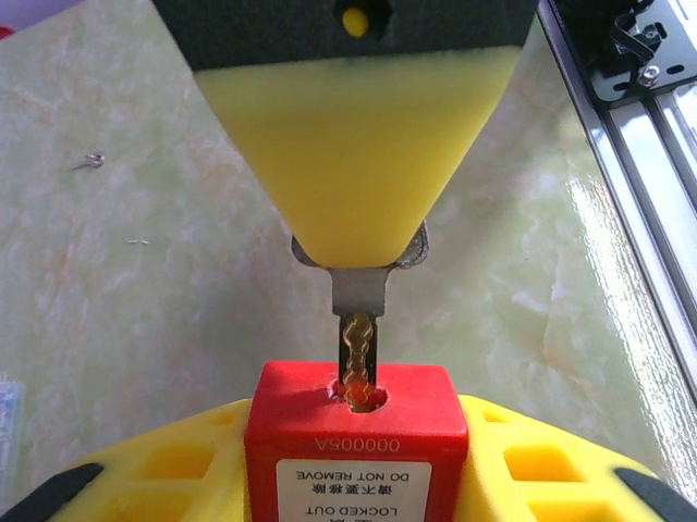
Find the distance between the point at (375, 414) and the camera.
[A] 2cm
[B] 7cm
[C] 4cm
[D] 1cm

B

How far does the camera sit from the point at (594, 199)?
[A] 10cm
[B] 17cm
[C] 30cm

C

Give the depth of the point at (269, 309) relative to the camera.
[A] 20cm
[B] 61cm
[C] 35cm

C

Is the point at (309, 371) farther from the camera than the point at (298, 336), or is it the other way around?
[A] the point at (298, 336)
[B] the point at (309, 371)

A

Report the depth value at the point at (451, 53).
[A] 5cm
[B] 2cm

A

